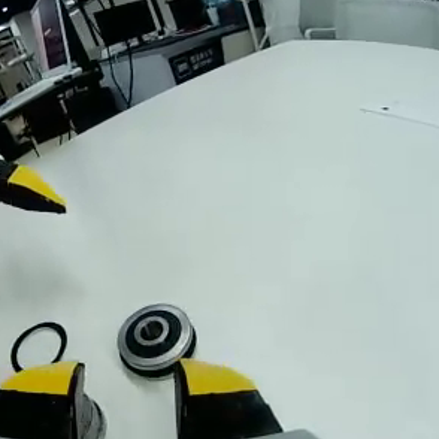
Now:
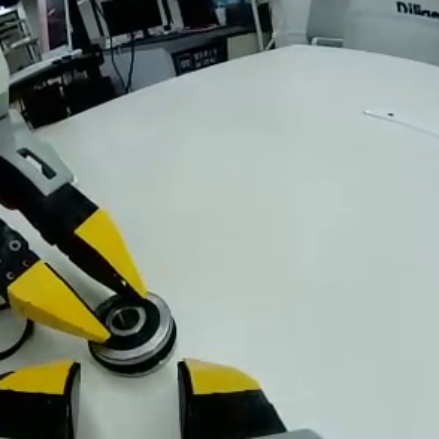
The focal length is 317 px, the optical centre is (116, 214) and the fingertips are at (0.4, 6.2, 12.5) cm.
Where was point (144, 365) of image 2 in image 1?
[168, 370]
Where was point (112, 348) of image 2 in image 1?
[140, 356]
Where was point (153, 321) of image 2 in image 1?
[175, 331]
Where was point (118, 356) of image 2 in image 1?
[145, 362]
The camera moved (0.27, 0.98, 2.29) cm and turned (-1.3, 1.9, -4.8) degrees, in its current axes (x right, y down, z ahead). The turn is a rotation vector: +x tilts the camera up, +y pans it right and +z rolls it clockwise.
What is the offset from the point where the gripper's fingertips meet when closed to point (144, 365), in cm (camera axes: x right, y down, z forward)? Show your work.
Match in image 1: (168, 370)
Lens distortion: too large to triangulate
Depth by eye ≈ 13.3 cm
Right of the camera ≈ 1.3 cm
Down from the camera ≈ 6.9 cm
From the fingertips = (right, down, depth) - fingertips = (1.3, 6.9, 13.3) - (0.4, 6.2, 12.5) = (0.9, 0.7, 0.8) cm
Between the fingers? maybe
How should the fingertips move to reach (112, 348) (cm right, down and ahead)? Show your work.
Match in image 1: (140, 356)
Lens distortion: too large to triangulate
Depth by eye ≈ 13.5 cm
Right of the camera ≈ -0.2 cm
Down from the camera ≈ 6.1 cm
From the fingertips = (right, down, depth) - fingertips = (-0.2, 6.1, 13.5) - (0.4, 6.2, 12.5) = (-0.6, -0.1, 1.0) cm
Between the fingers? maybe
